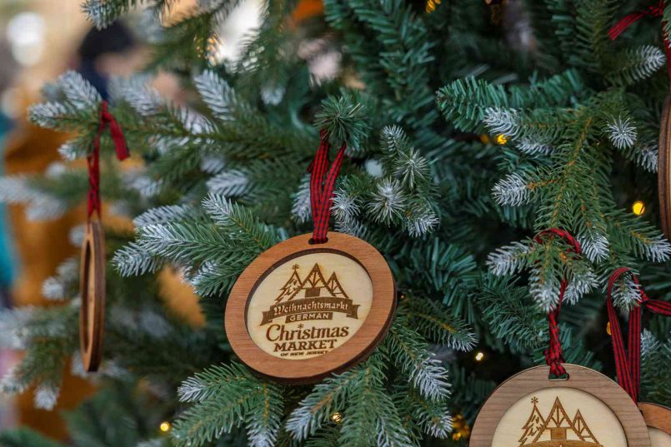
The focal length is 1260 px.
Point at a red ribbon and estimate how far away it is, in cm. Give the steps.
Location: (554, 314)
Opposite edges: (554, 375), (561, 228)
Apparent size = √((561 - 554)² + (375 - 228)²) = 147 px
Real size ≈ 7.4 cm
Distance from the camera = focal length · real size / apparent size = 1260 · 7.4 / 147 = 63.4 cm
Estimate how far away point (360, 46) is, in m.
0.760
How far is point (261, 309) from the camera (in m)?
0.657
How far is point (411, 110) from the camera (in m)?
0.737
